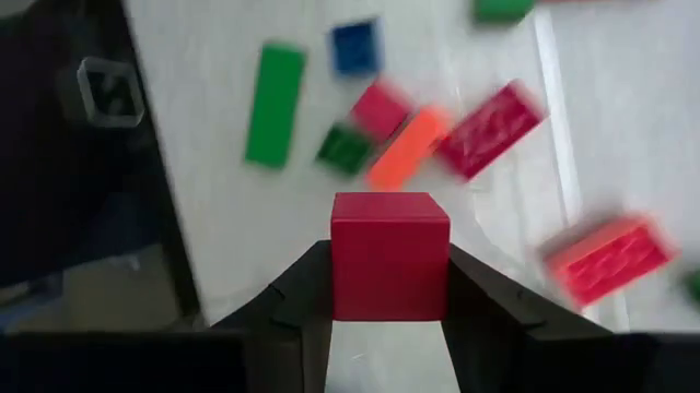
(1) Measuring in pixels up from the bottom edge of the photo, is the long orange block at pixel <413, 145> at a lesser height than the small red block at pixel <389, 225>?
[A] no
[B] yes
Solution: A
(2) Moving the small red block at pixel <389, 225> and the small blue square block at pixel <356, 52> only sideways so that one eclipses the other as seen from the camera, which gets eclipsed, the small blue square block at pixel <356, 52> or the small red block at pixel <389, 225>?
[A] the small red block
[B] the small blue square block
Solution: B
